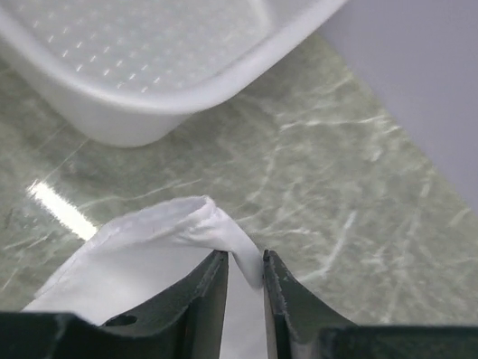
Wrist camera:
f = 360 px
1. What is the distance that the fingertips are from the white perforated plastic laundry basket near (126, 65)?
Roughly 30.7 centimetres
